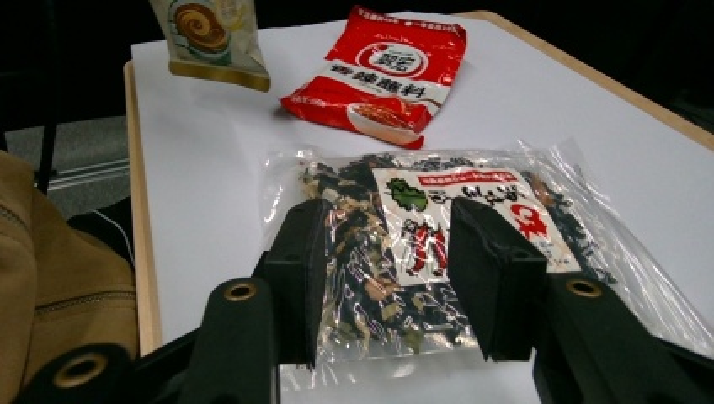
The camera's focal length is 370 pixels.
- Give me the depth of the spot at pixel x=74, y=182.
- It's 46.8 in away.
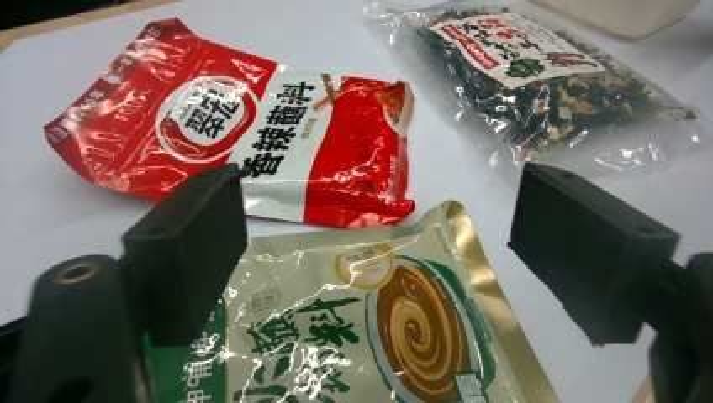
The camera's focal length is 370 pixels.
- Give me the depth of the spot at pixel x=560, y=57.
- It's 11.8 in away.
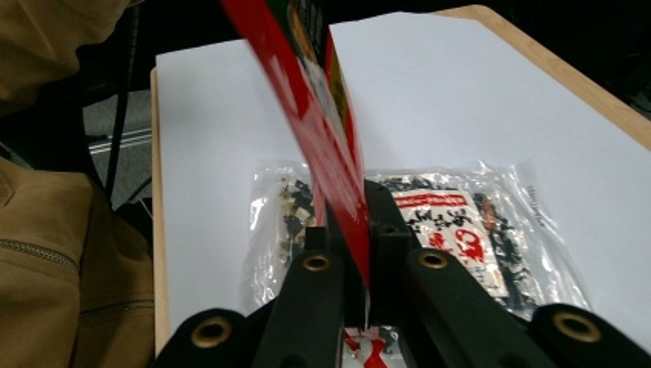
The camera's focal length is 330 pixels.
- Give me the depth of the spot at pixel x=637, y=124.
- It's 16.0 in away.
